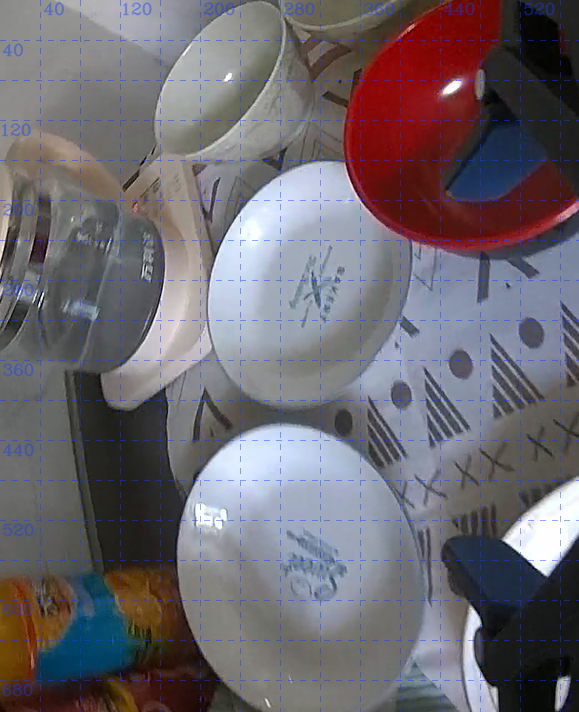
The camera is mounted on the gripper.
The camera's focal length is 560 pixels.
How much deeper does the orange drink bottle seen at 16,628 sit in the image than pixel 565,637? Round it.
10 inches

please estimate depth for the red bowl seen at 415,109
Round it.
13 inches

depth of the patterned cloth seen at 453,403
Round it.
13 inches

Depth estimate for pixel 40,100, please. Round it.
28 inches

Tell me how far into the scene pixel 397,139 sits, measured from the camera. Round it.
13 inches

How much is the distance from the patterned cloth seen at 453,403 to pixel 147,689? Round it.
12 inches

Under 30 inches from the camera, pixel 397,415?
yes

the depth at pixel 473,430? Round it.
13 inches

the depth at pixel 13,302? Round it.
14 inches

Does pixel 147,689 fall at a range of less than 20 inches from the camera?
yes

